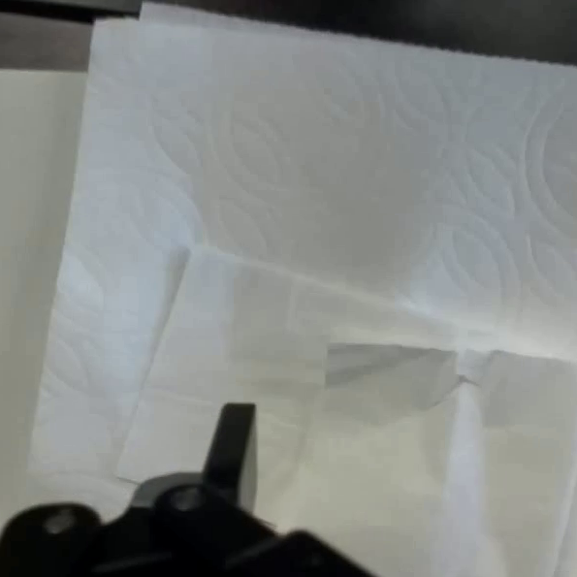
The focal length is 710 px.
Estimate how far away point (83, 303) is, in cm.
24.2
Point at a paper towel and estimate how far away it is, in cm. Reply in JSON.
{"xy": [432, 479], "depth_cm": 23.2}
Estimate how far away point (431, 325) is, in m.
0.235
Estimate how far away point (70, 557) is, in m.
0.099
